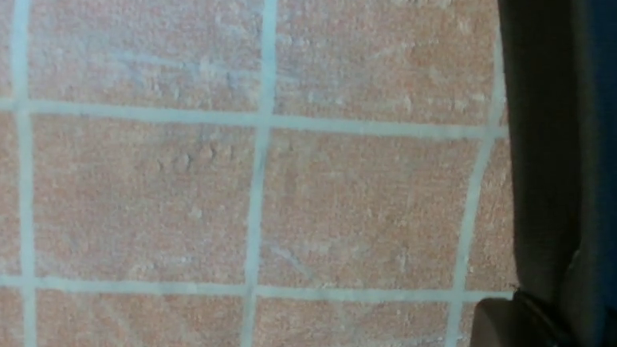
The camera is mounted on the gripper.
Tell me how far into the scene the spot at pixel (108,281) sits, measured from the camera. 15.2 cm
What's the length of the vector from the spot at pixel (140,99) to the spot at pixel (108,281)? 4.1 cm
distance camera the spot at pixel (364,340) 16.4 cm
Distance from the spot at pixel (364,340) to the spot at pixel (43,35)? 9.5 cm
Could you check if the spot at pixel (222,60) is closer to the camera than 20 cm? Yep
